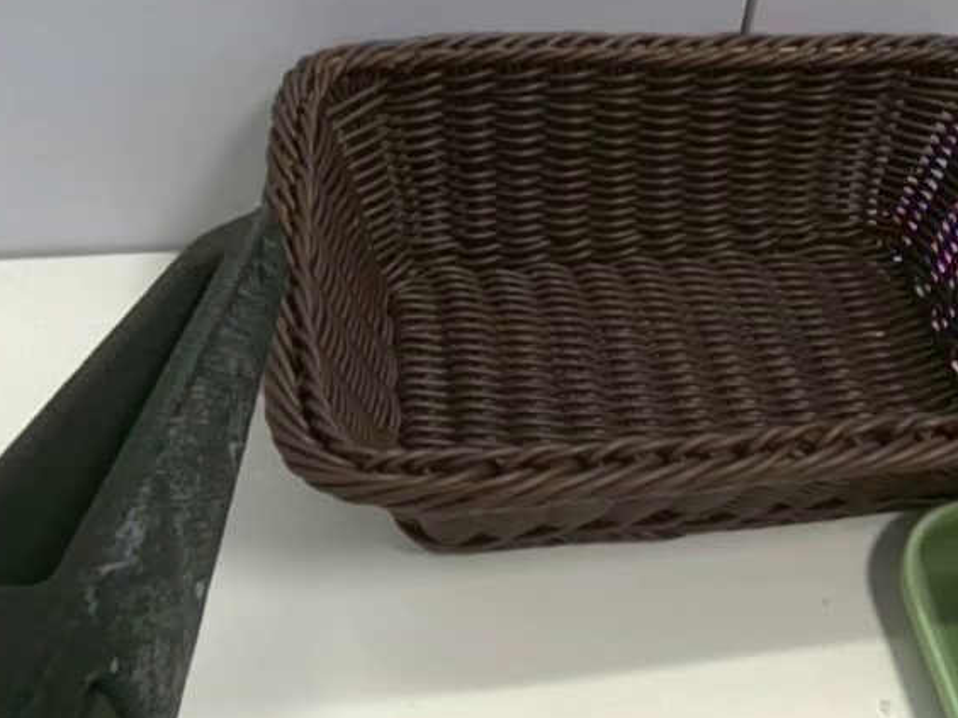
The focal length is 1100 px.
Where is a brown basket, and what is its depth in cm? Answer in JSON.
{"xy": [692, 296], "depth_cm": 47.4}
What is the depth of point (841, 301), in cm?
47.9
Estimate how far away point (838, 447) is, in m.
0.318
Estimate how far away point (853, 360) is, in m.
0.454
